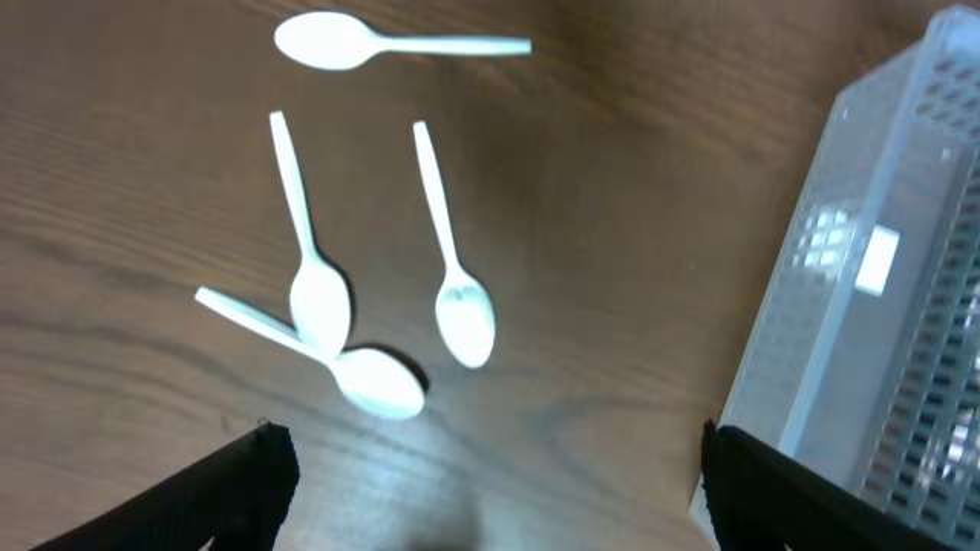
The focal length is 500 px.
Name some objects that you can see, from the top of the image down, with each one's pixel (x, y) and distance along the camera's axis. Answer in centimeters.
- white plastic spoon: [325, 40]; 33.6 cm
- white plastic spoon: [319, 296]; 32.9 cm
- white plastic spoon: [463, 306]; 33.5 cm
- clear plastic basket: [861, 358]; 35.1 cm
- white plastic spoon: [377, 383]; 33.0 cm

